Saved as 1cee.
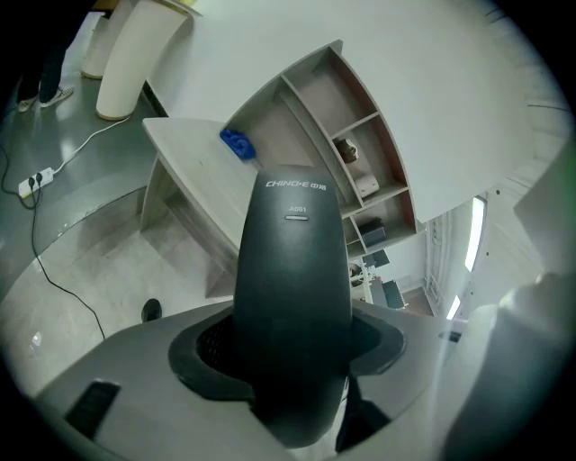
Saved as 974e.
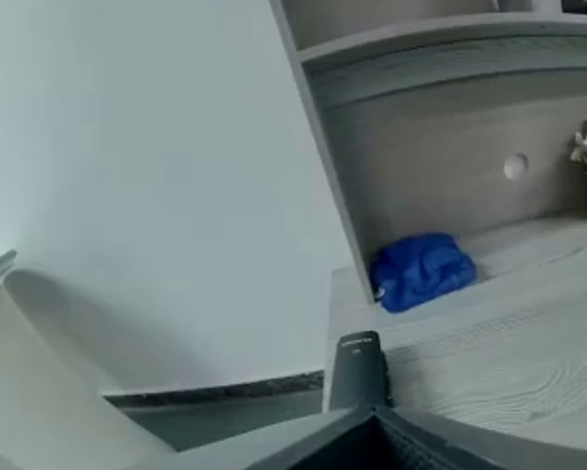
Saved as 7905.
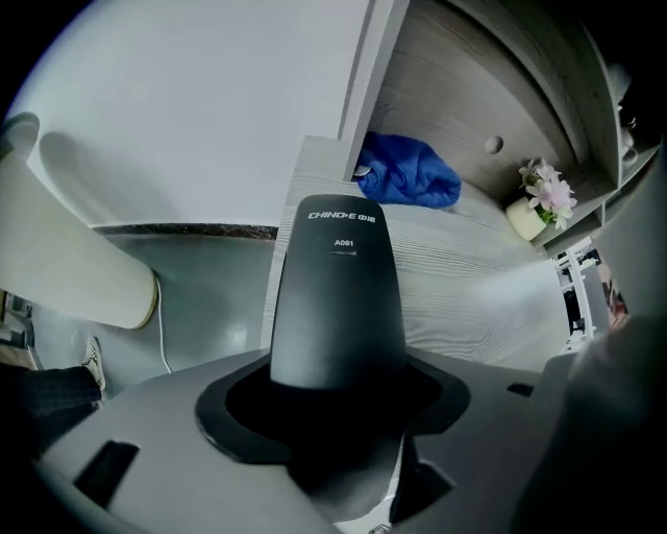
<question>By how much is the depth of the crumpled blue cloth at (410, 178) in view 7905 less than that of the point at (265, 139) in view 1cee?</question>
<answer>423 millimeters</answer>
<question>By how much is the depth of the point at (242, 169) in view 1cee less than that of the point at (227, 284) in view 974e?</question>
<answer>143 millimeters</answer>
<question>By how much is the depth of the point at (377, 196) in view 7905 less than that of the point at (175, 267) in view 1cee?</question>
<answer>551 millimeters</answer>
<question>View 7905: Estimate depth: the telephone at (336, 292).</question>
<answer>~76 millimeters</answer>
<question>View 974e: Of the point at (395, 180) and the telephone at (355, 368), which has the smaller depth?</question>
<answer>The telephone at (355, 368)</answer>
